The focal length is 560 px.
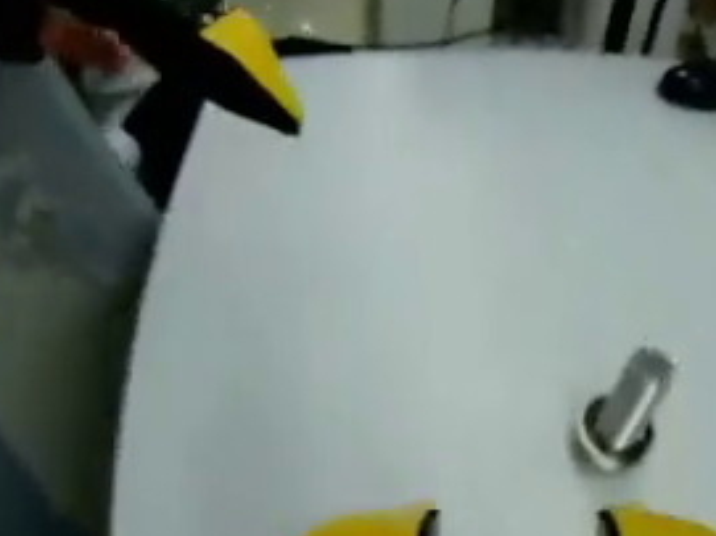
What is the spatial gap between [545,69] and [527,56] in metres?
0.03

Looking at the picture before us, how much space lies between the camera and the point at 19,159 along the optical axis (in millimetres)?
279

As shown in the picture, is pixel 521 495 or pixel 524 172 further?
pixel 524 172

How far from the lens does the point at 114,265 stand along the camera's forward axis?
1.099 feet

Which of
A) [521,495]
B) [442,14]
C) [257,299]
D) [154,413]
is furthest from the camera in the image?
[442,14]

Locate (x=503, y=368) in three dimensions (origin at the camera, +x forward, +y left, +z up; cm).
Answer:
(26.3, -6.9, -4.9)

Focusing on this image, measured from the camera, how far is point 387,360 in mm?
273

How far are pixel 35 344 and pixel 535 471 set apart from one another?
25.6 cm

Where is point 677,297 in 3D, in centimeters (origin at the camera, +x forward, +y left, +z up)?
(28.3, -18.1, -1.7)

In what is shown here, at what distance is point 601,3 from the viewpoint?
1.69m

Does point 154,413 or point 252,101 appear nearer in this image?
point 252,101

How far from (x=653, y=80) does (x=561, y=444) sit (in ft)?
1.35

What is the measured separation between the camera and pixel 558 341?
10.62 inches

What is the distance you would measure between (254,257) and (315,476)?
0.14m

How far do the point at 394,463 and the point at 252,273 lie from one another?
0.14 meters

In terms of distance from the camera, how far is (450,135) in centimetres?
40.9

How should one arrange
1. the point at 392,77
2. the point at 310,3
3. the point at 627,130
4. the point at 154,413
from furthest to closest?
the point at 310,3 → the point at 392,77 → the point at 627,130 → the point at 154,413

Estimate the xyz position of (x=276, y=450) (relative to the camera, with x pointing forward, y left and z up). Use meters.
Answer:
(0.243, 0.040, -0.081)

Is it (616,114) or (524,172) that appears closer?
(524,172)

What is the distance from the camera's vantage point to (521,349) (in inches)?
10.60

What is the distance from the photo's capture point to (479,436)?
0.781 feet

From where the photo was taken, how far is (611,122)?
0.41 metres

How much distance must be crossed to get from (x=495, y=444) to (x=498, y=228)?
145 mm
